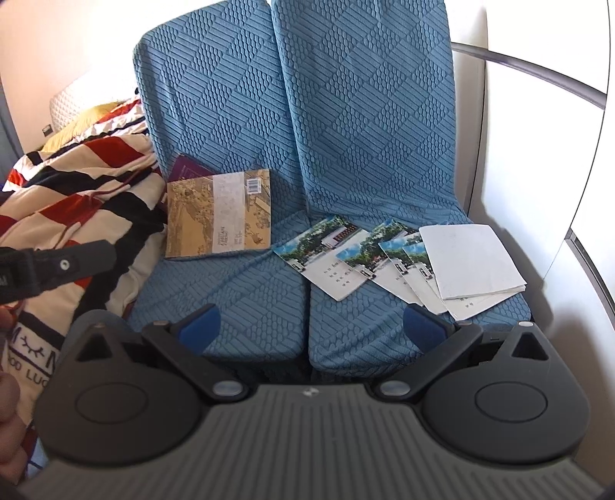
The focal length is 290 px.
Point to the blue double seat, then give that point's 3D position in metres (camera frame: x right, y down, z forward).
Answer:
(231, 304), at (-0.148, 0.097, 0.491)

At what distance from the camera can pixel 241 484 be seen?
0.04 m

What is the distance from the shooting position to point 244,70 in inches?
21.31

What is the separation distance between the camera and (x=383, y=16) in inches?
16.79

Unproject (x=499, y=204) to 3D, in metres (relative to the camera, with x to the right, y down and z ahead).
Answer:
(0.458, -0.113, 0.590)

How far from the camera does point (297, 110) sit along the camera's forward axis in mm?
560

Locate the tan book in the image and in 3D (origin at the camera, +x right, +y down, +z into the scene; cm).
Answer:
(219,215), at (-21.8, -8.0, 63.4)

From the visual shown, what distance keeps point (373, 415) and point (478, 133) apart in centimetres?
78.9

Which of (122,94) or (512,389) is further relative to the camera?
(122,94)

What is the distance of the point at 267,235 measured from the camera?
2.013 ft

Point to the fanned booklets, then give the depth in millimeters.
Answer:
(384,262), 520 millimeters

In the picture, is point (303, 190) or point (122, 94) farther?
point (122, 94)

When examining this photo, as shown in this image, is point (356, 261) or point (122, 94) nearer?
point (356, 261)

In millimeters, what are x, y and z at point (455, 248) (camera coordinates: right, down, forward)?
(278, -4, 513)

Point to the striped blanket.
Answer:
[77,192]

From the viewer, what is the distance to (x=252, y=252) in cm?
59.7

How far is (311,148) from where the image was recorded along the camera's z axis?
60.5 centimetres

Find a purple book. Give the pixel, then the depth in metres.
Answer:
[185, 165], 0.672 metres

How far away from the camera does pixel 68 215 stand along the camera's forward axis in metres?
0.48

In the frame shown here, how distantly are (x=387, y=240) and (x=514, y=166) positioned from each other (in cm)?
34.8

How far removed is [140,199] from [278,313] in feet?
1.52

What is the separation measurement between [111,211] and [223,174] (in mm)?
296

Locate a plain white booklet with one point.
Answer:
[471,262]
